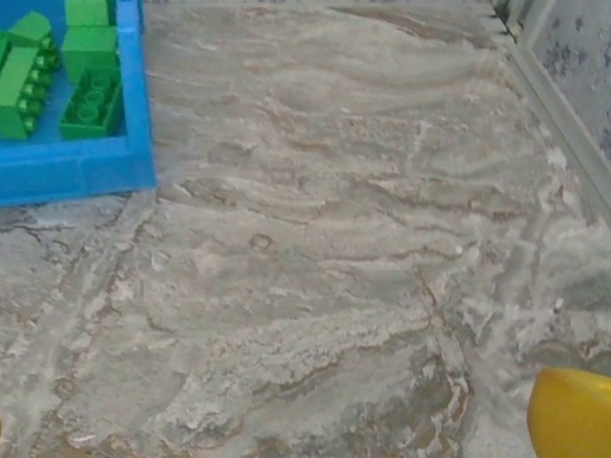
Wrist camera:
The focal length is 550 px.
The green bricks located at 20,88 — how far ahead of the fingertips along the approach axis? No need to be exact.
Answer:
About 29 centimeters
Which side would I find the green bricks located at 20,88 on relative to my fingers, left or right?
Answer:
Left
